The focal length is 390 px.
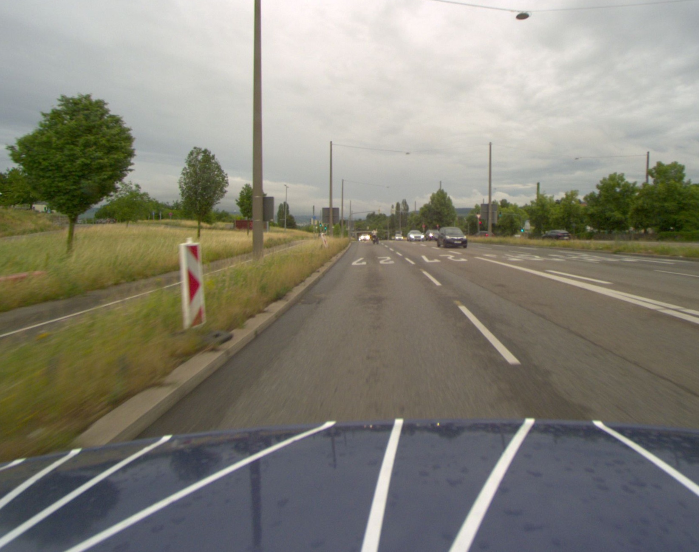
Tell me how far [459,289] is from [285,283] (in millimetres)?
4316

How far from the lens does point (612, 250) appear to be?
74.6 ft

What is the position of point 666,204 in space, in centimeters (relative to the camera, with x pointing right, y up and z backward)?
(3710, 803, -3995)

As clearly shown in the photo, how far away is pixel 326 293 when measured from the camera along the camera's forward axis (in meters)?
10.1

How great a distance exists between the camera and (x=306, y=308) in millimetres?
8381

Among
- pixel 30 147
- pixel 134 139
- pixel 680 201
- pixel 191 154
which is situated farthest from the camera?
pixel 680 201

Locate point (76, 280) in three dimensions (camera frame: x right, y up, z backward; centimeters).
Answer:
(-784, -2, -1263)

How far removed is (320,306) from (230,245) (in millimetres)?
19690

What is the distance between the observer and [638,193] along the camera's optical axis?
4149 centimetres

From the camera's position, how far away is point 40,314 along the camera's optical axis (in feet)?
34.5

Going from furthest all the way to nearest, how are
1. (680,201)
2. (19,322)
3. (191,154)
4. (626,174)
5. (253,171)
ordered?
(626,174) → (680,201) → (191,154) → (253,171) → (19,322)

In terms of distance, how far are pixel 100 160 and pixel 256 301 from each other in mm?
13892

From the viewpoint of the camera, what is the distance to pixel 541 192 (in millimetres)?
72962

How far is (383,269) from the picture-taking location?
1466 cm

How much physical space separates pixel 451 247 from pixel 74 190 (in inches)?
869

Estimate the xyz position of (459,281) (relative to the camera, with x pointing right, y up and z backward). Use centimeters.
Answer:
(328, -17, -1104)

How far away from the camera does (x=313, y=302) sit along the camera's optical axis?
29.6ft

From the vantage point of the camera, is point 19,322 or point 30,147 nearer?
point 19,322

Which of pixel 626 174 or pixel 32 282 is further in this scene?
pixel 626 174

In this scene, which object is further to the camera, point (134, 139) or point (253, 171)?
point (134, 139)

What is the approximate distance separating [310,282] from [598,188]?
186 feet

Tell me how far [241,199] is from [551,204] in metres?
57.2

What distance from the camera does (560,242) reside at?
107ft
